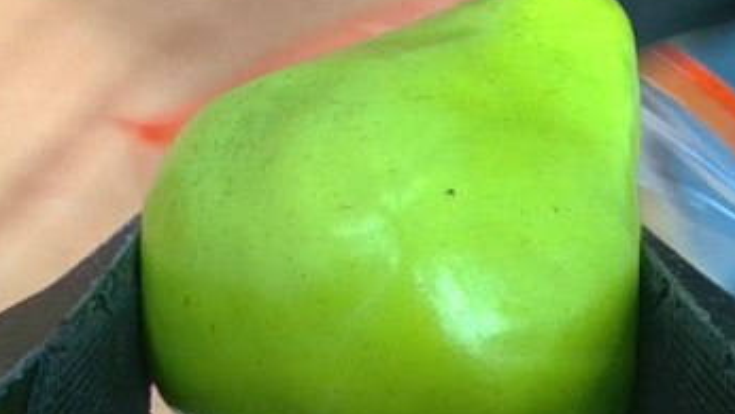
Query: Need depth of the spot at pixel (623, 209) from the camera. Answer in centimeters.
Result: Roughly 12.6 cm.
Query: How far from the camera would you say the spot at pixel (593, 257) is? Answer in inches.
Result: 4.6 in or so.
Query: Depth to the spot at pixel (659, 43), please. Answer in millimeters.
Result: Looks like 210 mm.
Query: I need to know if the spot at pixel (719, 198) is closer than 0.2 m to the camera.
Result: No
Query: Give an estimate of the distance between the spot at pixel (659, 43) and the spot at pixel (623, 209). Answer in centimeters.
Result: Roughly 9.8 cm.
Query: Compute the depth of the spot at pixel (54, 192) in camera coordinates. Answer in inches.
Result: 14.5 in from the camera.
